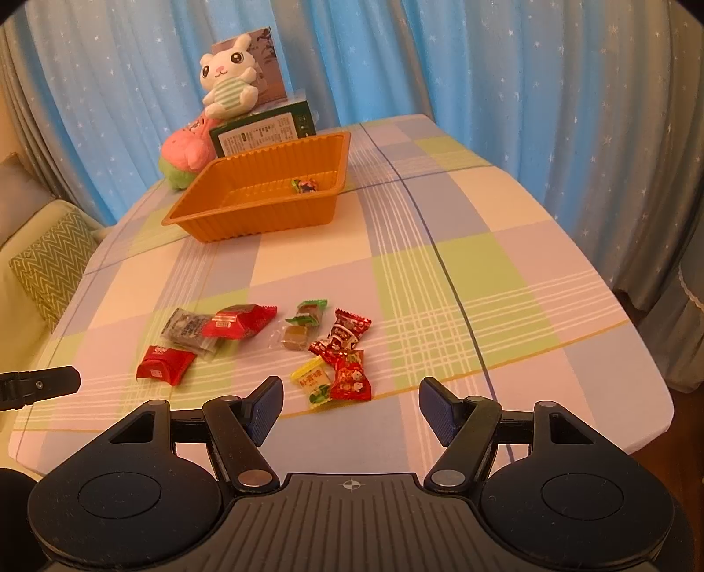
Which is closer to where the photo was taken from, point (383,398) or point (120,155)?
(A) point (120,155) (B) point (383,398)
B
Which is closer to where the photo was taken from, point (267,127) or point (397,295)?
(A) point (397,295) (B) point (267,127)
A
Which is closer to where the photo was taken from, point (285,529) or point (538,155)?
(A) point (538,155) (B) point (285,529)
B
Give the depth of point (597,175) relative to the camera.
(A) 78.8 centimetres (B) 38.6 centimetres
A
From point (538,155), how far is point (285,529)?
(A) 23.8 centimetres (B) 65.4 centimetres (C) 108.5 centimetres (D) 39.5 centimetres
C
